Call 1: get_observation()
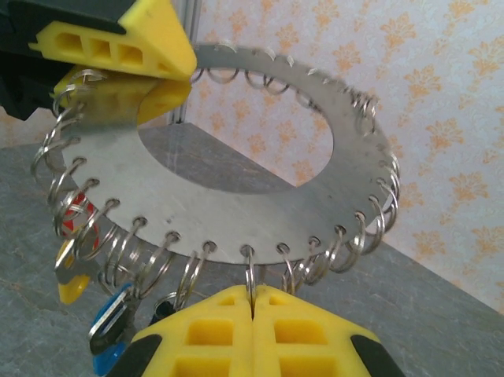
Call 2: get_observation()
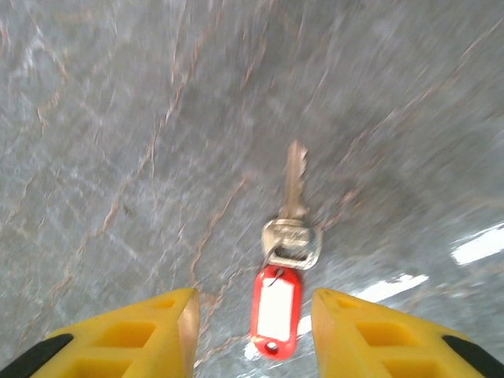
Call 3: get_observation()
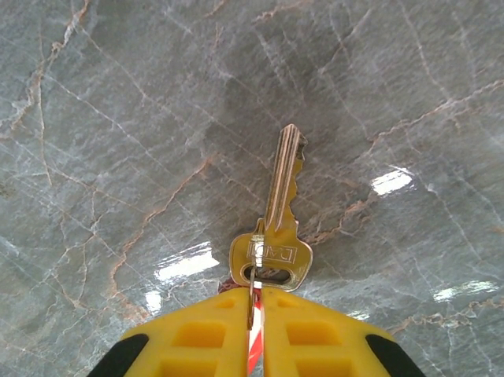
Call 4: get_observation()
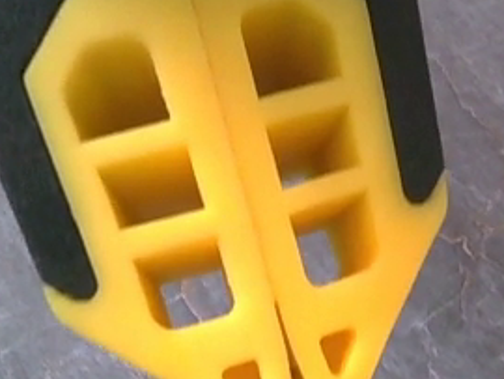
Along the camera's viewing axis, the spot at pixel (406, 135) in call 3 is eight centimetres out.
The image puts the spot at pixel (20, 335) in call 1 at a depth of thirty centimetres.
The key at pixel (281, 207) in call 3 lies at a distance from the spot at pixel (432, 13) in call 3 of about six centimetres.
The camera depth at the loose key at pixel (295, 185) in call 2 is thirteen centimetres.
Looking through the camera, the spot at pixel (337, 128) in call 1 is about fifteen centimetres away.
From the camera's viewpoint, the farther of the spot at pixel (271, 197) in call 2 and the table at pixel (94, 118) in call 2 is the table at pixel (94, 118) in call 2.
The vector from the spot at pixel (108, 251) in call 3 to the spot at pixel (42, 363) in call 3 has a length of seven centimetres.
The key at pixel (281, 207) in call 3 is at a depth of nine centimetres.
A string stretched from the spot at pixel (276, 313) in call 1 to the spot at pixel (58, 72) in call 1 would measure fifteen centimetres.
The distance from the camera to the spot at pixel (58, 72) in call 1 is fifteen centimetres.
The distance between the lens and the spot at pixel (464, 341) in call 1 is forty-three centimetres.
